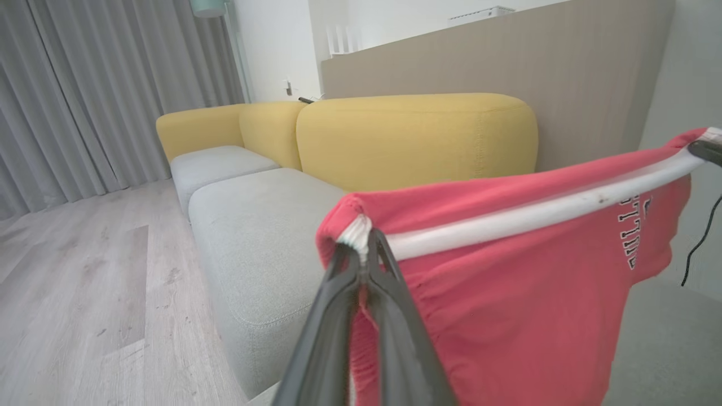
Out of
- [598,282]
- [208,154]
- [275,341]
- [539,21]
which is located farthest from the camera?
[208,154]

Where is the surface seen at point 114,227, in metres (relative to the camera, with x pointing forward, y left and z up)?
(1.854, 1.717, -0.083)

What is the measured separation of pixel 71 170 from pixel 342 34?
2802mm

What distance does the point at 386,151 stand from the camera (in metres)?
0.917

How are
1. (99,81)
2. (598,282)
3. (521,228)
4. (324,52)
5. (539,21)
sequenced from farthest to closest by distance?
(99,81), (324,52), (539,21), (598,282), (521,228)

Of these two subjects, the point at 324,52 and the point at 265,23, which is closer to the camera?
the point at 324,52

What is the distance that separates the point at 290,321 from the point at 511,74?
920 mm

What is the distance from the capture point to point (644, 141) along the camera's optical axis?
80.3 cm

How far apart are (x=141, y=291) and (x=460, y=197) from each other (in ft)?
4.952

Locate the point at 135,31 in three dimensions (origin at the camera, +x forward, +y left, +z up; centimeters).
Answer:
(246.2, 212.9, 173.7)

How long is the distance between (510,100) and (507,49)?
0.215 m

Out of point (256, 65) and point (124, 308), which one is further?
point (256, 65)

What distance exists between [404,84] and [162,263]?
146.1cm

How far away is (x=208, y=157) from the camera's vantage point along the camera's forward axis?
1955 millimetres

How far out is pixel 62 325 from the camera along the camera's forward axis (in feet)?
3.351

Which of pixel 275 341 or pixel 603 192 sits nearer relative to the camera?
pixel 603 192

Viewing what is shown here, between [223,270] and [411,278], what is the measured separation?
0.687 m

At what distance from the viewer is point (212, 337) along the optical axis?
91.9 centimetres

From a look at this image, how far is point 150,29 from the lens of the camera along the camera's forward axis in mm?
2520

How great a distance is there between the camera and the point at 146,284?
48.21 inches

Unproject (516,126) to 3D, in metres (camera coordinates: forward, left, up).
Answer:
(0.702, -0.397, 0.229)

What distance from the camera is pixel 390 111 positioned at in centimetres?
91.0

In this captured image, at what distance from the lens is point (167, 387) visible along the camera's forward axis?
2.520 feet
